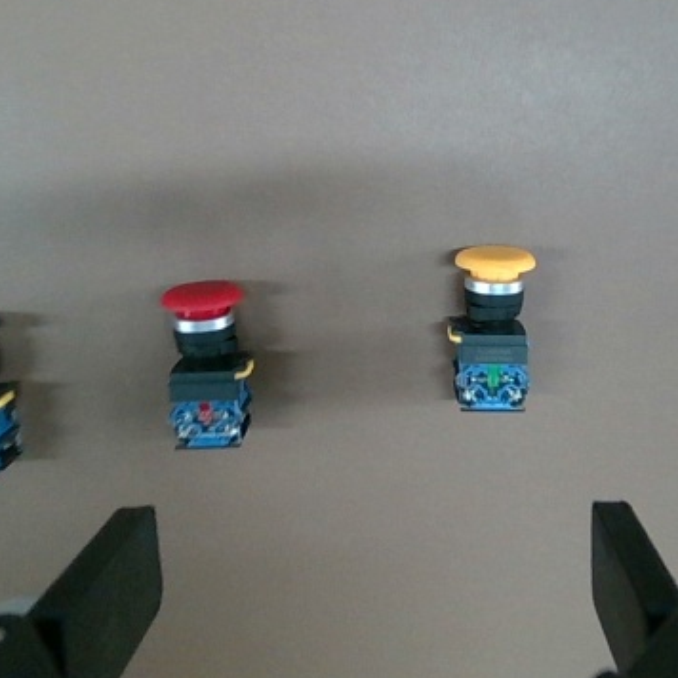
Counting the red button @ x=197, y=301 and the yellow button @ x=488, y=263, how many lie further right in the image than the yellow button @ x=488, y=263: one or none?
A) one B) none

B

Moving the center of a region of interest from the red button @ x=197, y=301 over to the yellow button @ x=488, y=263, is the horizontal move to the left or right?
A) left B) right

B

